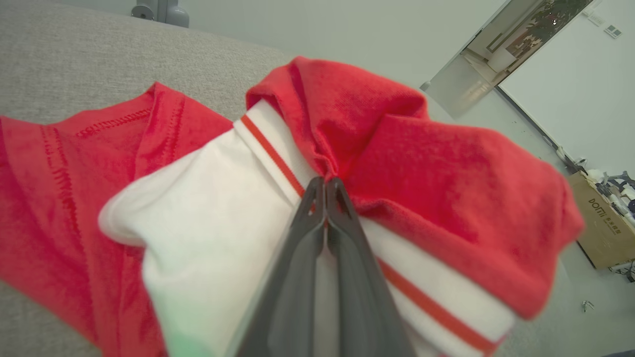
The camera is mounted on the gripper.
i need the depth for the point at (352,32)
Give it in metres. 0.688 metres
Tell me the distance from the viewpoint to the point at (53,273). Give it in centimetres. 8.1 centimetres
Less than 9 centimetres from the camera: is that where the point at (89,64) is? no
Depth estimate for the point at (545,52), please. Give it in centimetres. 288.2 centimetres
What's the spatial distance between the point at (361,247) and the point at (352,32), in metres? 0.751 metres
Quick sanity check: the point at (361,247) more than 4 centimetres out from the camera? yes
